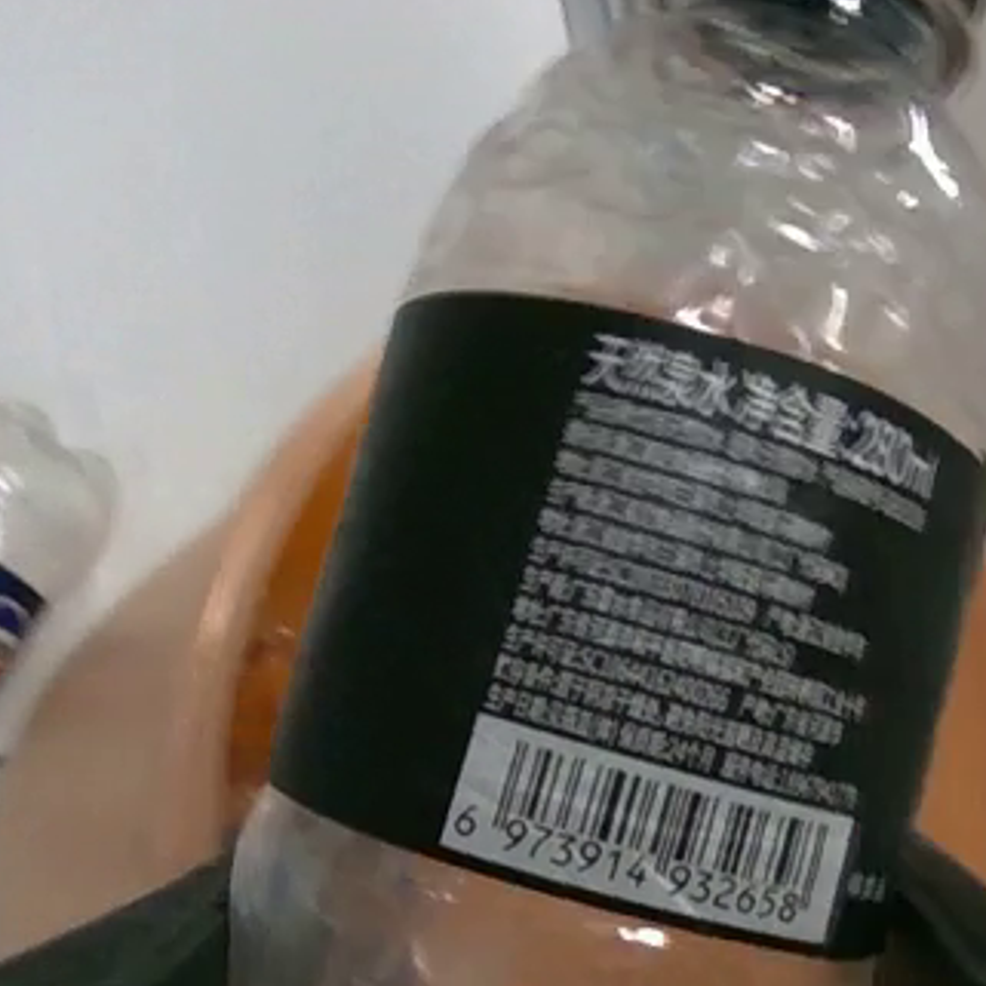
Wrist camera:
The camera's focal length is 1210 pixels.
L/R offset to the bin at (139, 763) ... left: 8.1 cm
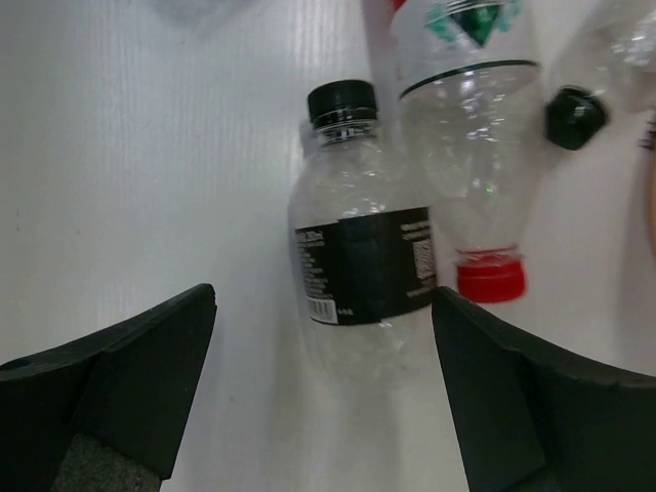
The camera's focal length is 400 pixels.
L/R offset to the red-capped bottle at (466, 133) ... right: 6.2 cm
